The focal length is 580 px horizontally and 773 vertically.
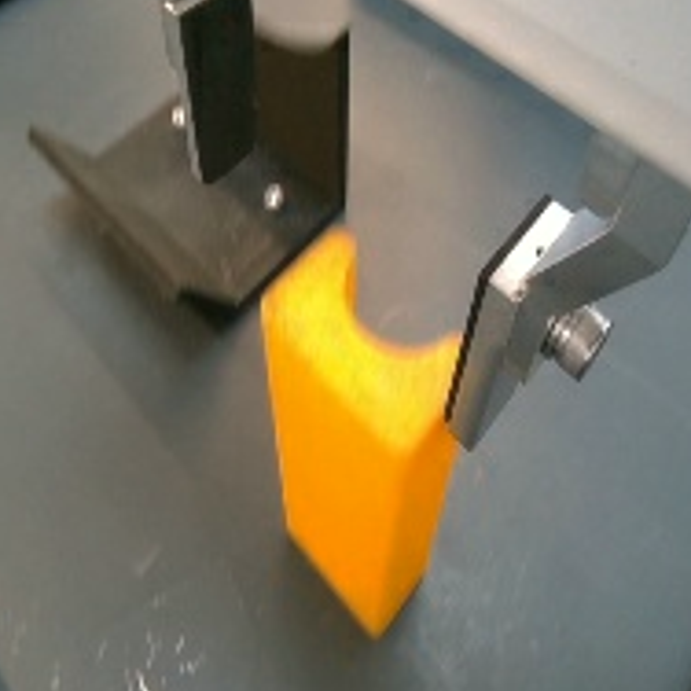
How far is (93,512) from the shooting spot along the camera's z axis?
22.2 centimetres

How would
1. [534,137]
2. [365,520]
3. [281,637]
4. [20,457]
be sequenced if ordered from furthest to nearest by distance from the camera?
[534,137] → [20,457] → [281,637] → [365,520]

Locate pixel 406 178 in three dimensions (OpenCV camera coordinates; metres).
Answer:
(0.032, -0.068, 0.317)

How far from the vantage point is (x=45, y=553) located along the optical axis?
214 millimetres

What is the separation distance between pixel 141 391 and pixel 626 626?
0.673 feet

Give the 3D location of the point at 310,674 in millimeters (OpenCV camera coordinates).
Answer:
(-12, 87, 197)

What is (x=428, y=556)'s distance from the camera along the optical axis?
0.20m

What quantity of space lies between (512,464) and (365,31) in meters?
0.25

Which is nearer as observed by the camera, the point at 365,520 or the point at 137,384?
the point at 365,520

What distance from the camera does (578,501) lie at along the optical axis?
230 millimetres

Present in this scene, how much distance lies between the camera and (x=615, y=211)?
90mm

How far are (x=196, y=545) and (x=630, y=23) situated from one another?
0.641 ft

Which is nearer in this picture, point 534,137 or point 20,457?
point 20,457

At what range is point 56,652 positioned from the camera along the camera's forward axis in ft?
0.65

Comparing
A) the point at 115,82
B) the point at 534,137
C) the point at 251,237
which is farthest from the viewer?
the point at 115,82

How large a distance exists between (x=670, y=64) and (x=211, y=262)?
0.23 meters

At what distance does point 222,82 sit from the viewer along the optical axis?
0.15 m

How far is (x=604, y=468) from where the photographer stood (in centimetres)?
23.7

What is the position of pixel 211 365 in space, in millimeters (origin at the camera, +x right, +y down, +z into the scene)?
(-61, 7, 257)

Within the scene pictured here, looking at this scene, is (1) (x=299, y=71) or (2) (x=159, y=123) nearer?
(1) (x=299, y=71)

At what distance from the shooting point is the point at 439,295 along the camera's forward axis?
278 mm

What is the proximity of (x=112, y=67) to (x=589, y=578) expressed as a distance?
1.137 ft

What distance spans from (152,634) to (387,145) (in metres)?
0.23
